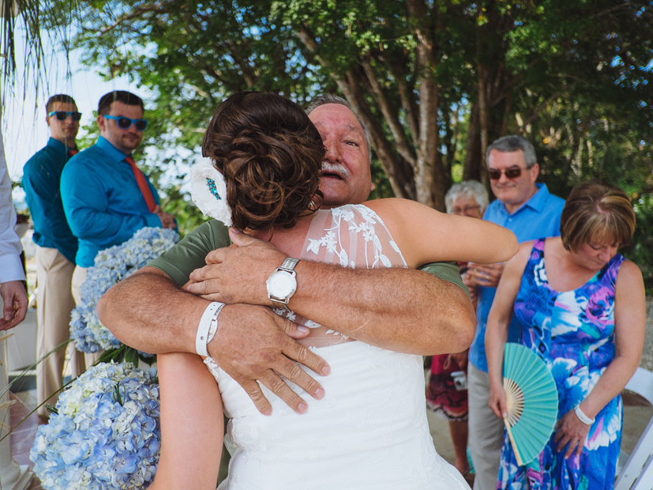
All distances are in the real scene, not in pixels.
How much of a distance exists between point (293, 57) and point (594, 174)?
5255 millimetres

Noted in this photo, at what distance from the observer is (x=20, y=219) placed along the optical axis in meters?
3.52

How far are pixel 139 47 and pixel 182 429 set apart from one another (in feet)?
19.4

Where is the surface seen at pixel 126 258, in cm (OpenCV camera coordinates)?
(-71, 5, 185)

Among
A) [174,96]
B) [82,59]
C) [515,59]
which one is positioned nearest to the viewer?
[82,59]

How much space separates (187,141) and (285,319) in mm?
7275

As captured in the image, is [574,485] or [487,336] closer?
[574,485]

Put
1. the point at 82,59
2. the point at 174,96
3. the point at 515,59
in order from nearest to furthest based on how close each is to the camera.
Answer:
the point at 82,59
the point at 515,59
the point at 174,96

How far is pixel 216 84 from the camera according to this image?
7.38 meters

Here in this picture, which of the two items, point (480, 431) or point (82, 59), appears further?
point (480, 431)

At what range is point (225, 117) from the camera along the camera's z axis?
4.02ft

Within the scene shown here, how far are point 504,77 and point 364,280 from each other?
596 cm

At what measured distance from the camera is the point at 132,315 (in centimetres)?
128

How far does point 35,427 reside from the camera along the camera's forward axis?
13.0 ft

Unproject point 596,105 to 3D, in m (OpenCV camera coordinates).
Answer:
(3.68, -1.90, 7.01)

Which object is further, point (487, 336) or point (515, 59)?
point (515, 59)

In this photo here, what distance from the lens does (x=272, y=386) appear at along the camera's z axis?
1230mm

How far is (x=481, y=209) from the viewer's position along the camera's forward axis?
12.8ft

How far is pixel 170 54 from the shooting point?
6.29m

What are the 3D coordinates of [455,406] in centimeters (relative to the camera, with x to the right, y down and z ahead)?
(91, 114, 364)

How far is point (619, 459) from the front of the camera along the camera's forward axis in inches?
106

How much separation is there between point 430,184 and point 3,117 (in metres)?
5.03

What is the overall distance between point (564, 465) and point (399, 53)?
5.45m
